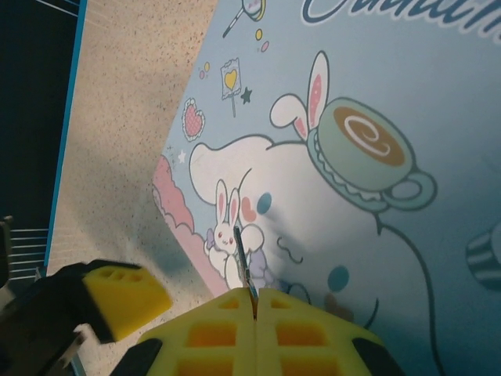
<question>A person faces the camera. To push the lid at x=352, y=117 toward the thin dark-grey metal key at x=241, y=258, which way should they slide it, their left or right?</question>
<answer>right</answer>
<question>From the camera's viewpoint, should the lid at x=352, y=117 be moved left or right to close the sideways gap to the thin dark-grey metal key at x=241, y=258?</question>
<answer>left</answer>
